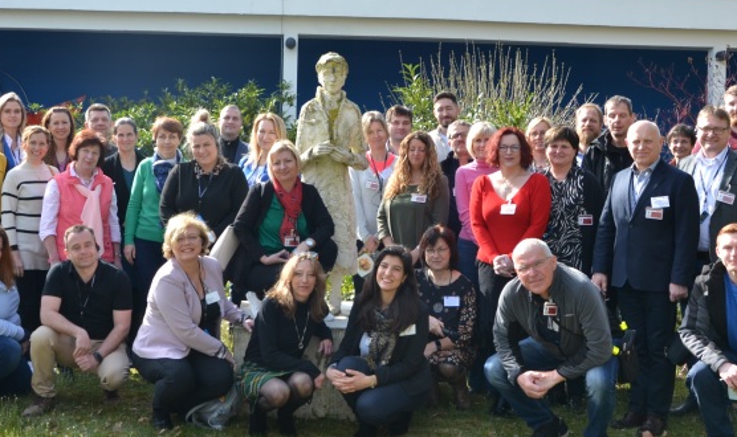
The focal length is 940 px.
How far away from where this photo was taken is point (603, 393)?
4.93 m

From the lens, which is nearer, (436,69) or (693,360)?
(693,360)

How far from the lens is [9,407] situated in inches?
227

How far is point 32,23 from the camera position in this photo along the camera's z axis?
1437 centimetres

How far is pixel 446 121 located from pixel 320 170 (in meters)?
2.00

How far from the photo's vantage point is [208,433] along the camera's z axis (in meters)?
5.47

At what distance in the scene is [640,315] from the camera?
5.65 meters

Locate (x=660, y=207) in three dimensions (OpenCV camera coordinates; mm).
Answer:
(1680, -65, 5436)

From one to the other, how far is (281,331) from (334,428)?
72 cm

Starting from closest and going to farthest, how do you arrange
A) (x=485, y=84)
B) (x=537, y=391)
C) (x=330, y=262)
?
(x=537, y=391), (x=330, y=262), (x=485, y=84)

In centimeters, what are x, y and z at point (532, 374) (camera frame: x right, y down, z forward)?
(87, 83, 503)

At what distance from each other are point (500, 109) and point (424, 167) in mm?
5608

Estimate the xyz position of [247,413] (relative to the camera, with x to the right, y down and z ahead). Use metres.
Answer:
(-0.76, 1.23, 5.89)

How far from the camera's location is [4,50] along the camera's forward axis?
16091 mm

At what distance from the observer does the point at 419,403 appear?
5.48 meters

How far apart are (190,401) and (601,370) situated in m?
2.39

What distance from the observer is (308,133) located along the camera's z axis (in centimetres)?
657

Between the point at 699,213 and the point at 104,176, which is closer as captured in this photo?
the point at 699,213

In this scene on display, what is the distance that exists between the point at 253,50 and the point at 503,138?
1101cm

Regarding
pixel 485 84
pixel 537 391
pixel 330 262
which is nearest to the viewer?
pixel 537 391

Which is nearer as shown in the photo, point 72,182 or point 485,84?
point 72,182

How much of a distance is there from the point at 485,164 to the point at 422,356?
173 cm

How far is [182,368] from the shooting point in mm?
5455
